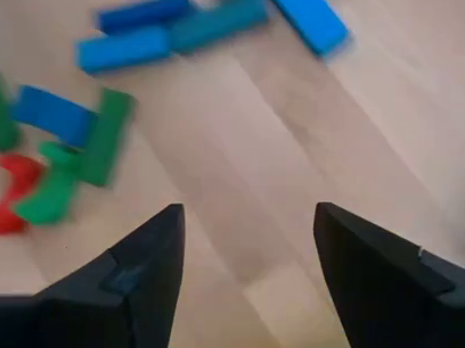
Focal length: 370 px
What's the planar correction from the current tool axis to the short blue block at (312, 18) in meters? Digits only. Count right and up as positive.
(+0.057, +0.057)

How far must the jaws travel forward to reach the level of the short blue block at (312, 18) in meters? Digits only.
0.168

